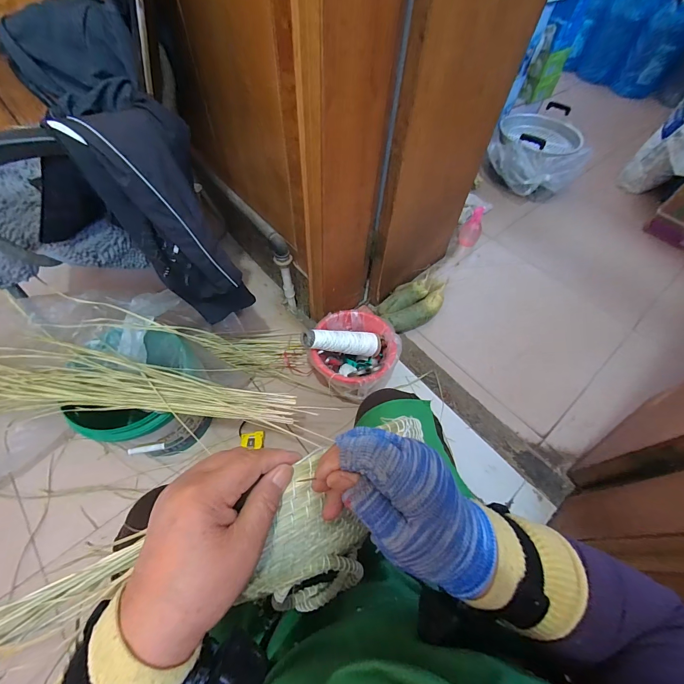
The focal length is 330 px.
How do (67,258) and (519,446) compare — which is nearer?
(67,258)

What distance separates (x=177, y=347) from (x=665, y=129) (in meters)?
2.242

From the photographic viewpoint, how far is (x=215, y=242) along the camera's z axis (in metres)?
0.696

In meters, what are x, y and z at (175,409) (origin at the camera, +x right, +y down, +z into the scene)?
(-0.333, 0.135, 0.657)

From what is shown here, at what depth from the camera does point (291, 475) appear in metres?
0.241

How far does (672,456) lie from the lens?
2.079ft

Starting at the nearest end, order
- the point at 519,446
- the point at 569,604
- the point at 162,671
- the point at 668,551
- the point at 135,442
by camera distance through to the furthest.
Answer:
the point at 162,671 → the point at 569,604 → the point at 668,551 → the point at 135,442 → the point at 519,446

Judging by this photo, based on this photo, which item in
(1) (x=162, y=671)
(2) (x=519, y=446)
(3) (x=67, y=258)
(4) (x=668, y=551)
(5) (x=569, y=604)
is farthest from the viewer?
(2) (x=519, y=446)

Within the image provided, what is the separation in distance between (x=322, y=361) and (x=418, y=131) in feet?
1.838

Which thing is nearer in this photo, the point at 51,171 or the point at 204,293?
the point at 51,171

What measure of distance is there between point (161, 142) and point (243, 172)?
15.98 inches

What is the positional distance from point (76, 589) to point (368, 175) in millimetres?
781

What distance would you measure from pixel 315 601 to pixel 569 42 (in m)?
2.651

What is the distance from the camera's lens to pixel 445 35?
1.908 ft

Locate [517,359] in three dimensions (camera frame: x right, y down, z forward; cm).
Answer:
(56.5, 5.7, 105.7)

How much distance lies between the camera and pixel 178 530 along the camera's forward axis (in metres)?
0.182

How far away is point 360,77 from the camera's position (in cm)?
55.4

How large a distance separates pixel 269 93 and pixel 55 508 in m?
1.070

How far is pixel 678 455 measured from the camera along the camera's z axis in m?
0.622

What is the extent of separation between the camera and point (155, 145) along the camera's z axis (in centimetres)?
55.3

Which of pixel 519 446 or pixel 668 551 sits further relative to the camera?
pixel 519 446

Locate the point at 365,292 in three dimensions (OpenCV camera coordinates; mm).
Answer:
(82, -175, 1163)

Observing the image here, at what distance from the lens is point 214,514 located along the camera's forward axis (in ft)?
0.621
